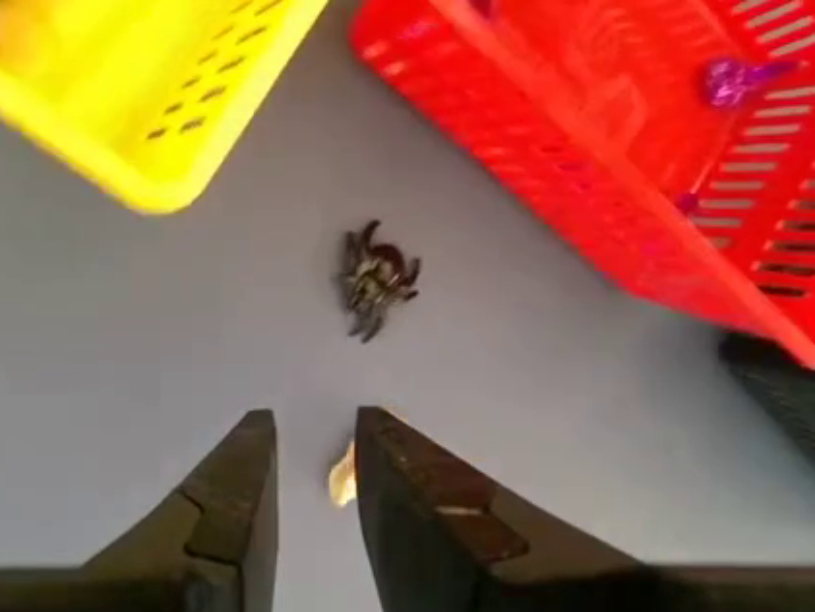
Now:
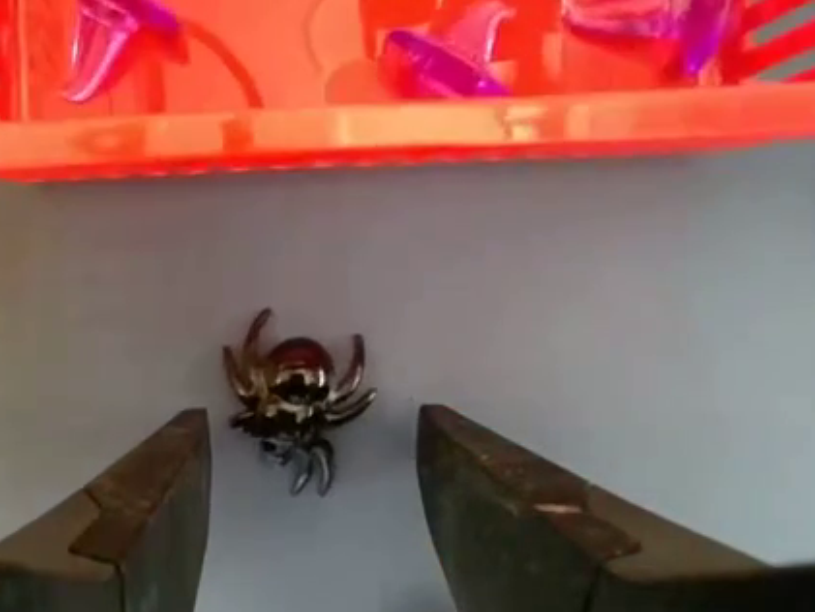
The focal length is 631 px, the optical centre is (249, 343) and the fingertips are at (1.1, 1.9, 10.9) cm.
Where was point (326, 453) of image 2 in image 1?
[377, 321]
